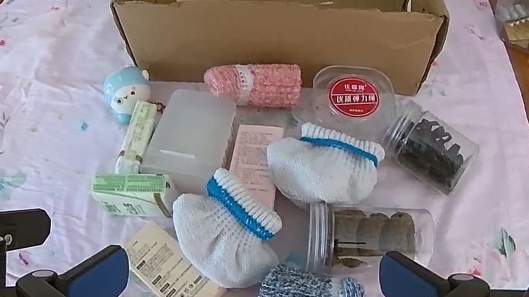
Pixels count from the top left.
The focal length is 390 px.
Which half, top or bottom, does the round red-lidded tub @ (355, 98) occupy after the frame is given a three-quarter turn anticlockwise? Return JSON. Answer: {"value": "bottom"}
Measuring sideways from the round red-lidded tub @ (355, 98), which edge of the frame, right or left, could a ruler reach in the shortest distance? Return JSON. Answer: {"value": "right"}
